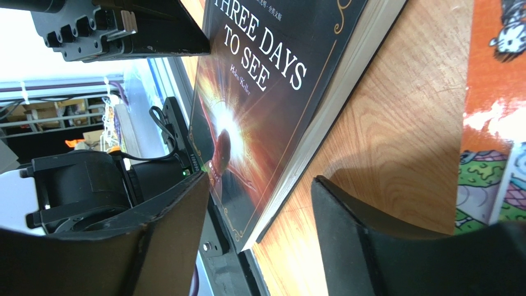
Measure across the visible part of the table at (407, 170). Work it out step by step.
Real span ≈ 6.0 cm
Edge pixels: (334, 124), (455, 201)
Span in pixels = √((455 − 334)² + (201 − 124)²) = 143 px
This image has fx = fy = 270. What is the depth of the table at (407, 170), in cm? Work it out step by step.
Distance from the camera = focal length × real span / span in pixels = 270 × 6.0 / 143 = 11.3 cm
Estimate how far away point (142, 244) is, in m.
0.067
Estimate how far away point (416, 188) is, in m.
0.109
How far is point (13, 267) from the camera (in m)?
0.037
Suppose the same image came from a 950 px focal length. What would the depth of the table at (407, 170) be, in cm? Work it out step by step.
Distance from the camera = focal length × real span / span in pixels = 950 × 6.0 / 143 = 39.9 cm
